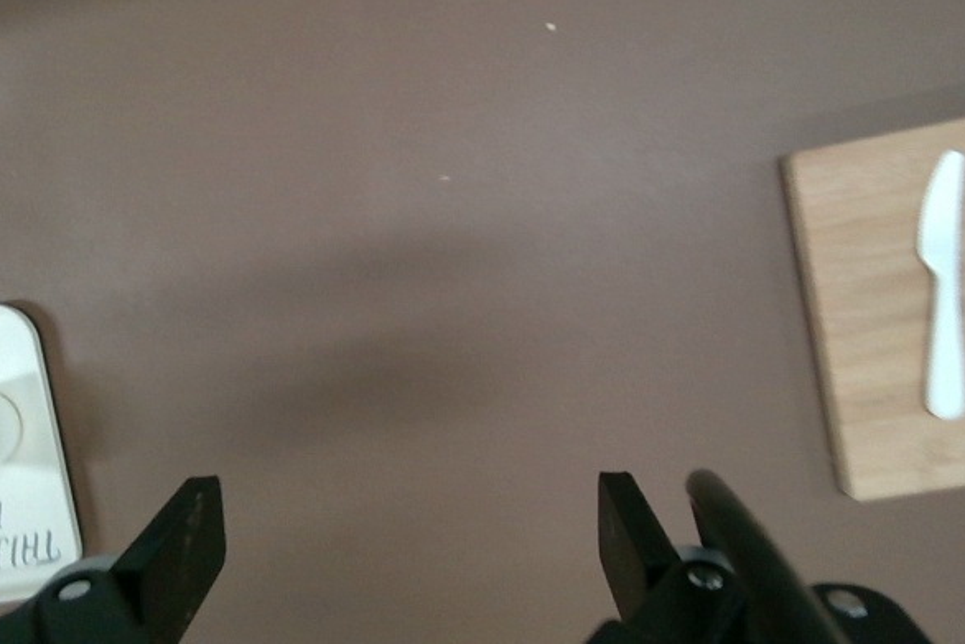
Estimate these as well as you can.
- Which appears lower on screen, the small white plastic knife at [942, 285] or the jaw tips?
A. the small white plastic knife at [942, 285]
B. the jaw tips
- B.
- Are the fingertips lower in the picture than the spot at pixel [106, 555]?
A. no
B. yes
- A.
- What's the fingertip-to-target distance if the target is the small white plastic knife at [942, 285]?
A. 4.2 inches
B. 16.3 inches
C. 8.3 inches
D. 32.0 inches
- B.
